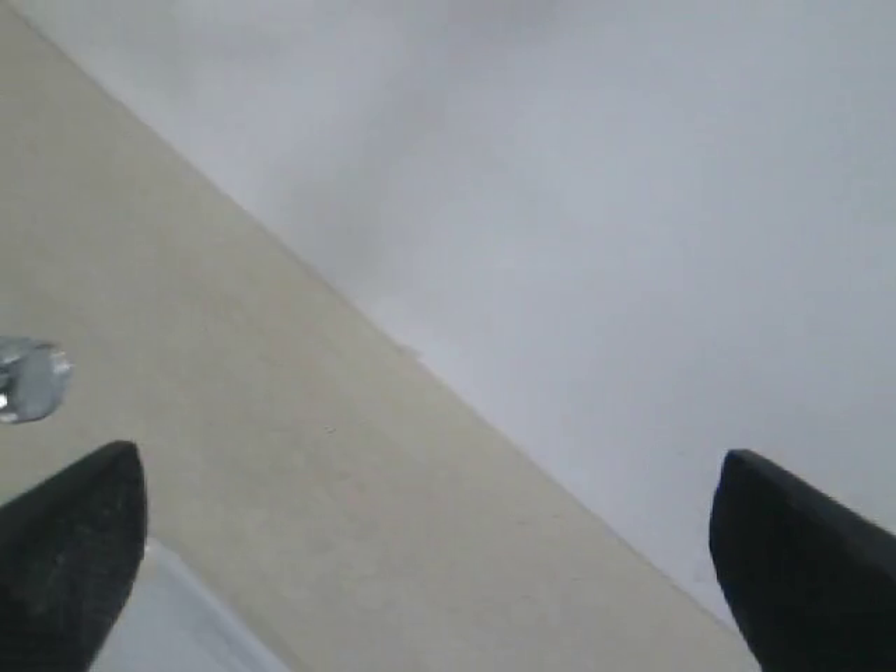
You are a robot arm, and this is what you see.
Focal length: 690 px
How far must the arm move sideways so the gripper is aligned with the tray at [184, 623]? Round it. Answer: 5 in to the left.
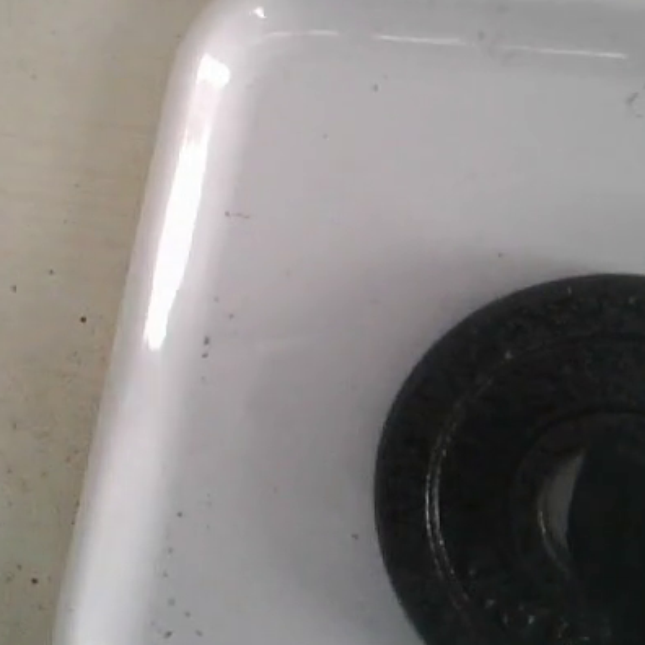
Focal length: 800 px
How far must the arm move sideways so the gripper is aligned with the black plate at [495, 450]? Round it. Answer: 2 in to the right.
